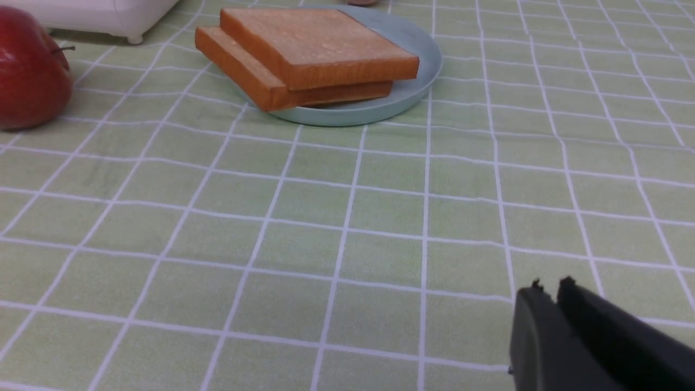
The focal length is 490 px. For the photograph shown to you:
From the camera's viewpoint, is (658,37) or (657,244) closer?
(657,244)

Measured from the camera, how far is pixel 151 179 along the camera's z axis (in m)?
0.322

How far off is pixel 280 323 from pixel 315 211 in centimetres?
8.2

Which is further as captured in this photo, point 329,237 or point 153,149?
point 153,149

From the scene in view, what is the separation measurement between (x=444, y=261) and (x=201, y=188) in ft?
0.526

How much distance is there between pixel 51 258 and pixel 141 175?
0.077m

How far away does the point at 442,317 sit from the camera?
9.97 inches

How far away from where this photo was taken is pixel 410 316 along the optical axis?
0.829ft

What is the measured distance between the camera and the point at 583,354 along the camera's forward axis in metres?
0.084

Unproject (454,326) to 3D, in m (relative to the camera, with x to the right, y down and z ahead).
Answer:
(0.049, 0.062, 0.250)

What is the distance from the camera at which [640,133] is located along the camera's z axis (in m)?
0.381

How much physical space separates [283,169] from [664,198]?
0.833 ft

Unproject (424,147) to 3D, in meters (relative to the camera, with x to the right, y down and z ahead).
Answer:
(0.049, -0.041, 0.358)

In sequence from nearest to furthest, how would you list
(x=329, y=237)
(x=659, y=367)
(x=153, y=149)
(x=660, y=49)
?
(x=659, y=367) → (x=329, y=237) → (x=153, y=149) → (x=660, y=49)

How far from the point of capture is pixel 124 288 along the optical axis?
0.259m

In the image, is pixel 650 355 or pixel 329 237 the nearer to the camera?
pixel 650 355

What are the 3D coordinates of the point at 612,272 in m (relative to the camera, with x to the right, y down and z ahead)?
(0.143, 0.039, 0.279)

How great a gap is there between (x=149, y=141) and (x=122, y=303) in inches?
5.52

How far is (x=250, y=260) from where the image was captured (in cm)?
27.5

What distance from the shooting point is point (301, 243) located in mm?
287

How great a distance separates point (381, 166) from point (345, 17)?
17.4 cm

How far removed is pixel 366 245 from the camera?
287 mm

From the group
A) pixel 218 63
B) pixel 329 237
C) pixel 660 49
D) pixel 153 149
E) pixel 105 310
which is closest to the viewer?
pixel 105 310
